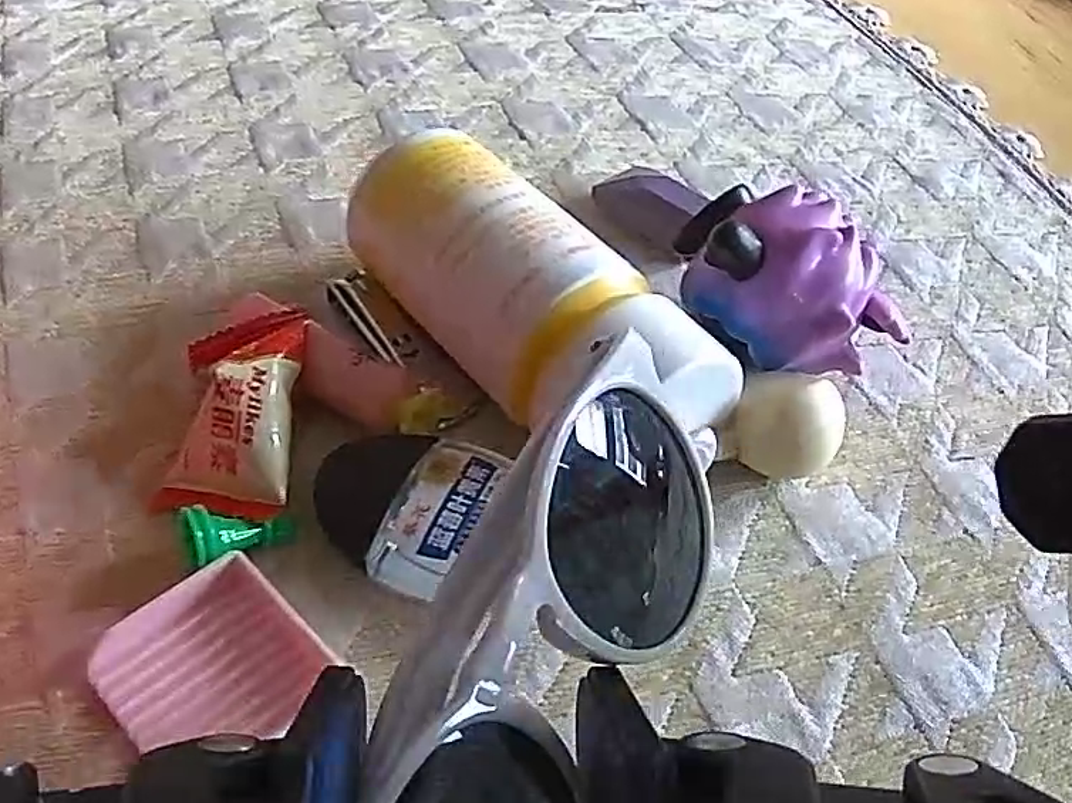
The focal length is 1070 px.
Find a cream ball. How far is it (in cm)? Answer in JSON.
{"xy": [791, 424], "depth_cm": 23.5}
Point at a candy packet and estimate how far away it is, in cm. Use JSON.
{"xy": [233, 438], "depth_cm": 23.5}
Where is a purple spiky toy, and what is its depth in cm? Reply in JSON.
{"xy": [795, 289], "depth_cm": 23.9}
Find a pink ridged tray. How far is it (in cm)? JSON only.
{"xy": [219, 665], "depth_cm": 20.9}
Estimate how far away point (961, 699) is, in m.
0.213
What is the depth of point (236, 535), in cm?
22.4
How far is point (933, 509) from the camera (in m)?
0.249
